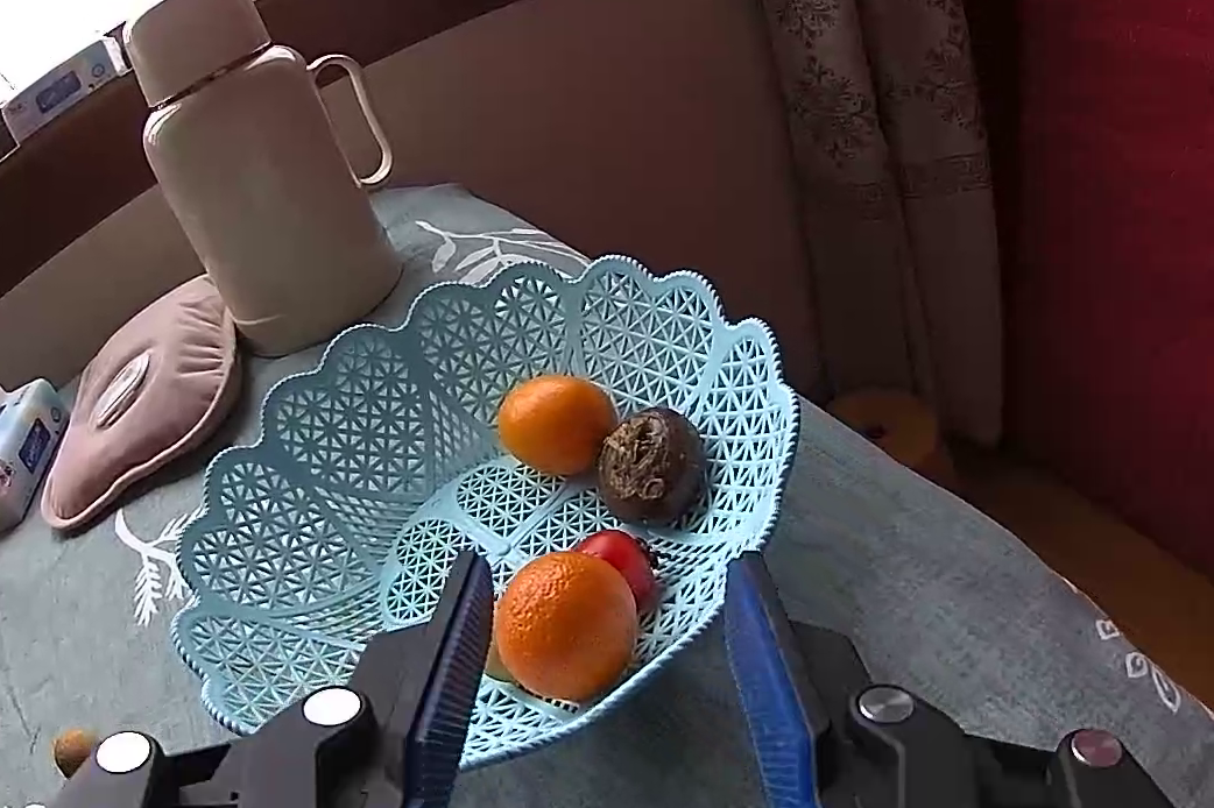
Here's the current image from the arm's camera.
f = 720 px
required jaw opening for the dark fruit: 3.8 cm.
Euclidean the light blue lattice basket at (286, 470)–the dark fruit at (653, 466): 15.4 cm.
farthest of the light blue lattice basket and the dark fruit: The light blue lattice basket.
